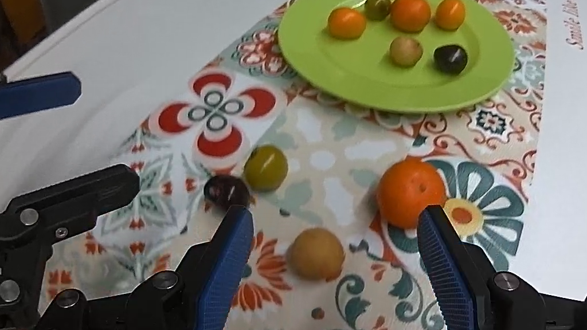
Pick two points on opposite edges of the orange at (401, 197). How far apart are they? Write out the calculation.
Real size ≈ 4.0 cm
Edge pixels: (381, 216), (434, 168)
Size in the image = √((434 − 381)² + (216 − 168)²) = 72 px
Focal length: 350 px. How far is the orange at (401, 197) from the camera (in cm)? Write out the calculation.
Distance from the camera = focal length × real size / size in the image = 350 × 4.0 / 72 = 19.4 cm
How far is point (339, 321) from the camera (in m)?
0.164
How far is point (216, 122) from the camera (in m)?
0.261
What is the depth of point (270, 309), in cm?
16.8
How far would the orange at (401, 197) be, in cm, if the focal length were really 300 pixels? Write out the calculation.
Distance from the camera = focal length × real size / size in the image = 300 × 4.0 / 72 = 16.7 cm
